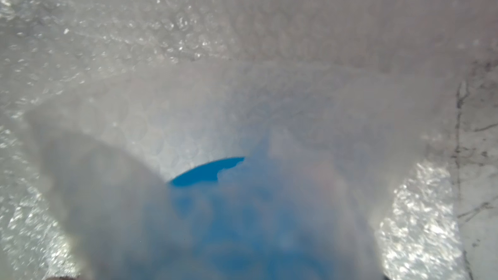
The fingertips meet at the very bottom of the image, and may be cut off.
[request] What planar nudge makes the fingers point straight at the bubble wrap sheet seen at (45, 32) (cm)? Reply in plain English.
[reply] Go 17.4 centimetres to the left and 8.5 centimetres up.
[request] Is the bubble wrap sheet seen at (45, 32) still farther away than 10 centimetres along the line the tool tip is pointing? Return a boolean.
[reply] true
